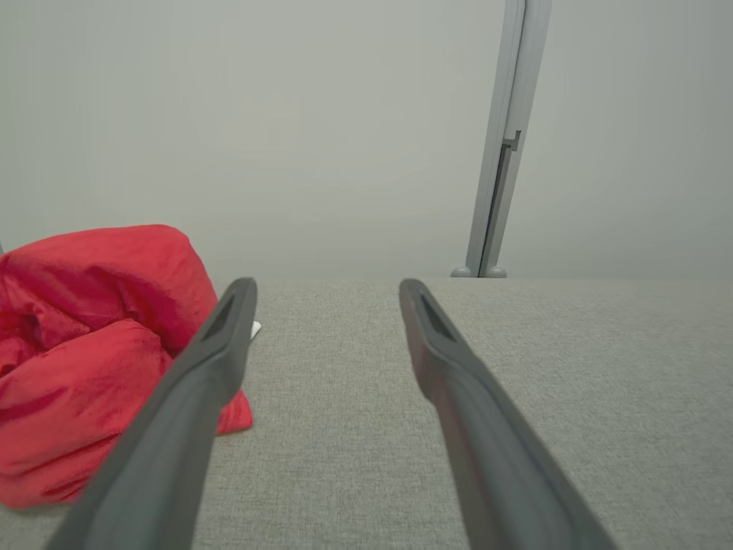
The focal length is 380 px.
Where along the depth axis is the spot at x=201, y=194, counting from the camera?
about 66.8 centimetres
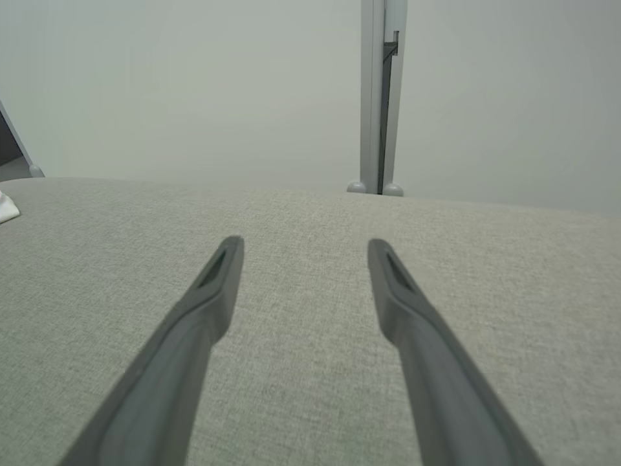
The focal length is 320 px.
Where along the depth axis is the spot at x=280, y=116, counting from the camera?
about 59.4 centimetres
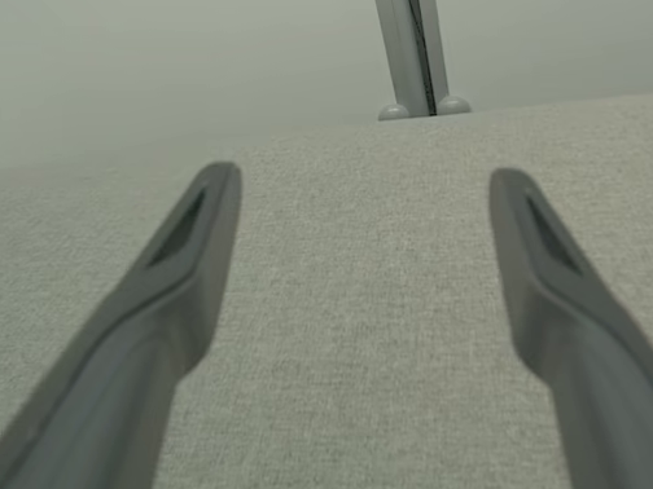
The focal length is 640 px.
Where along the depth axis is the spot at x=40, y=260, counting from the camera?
about 37.6 centimetres
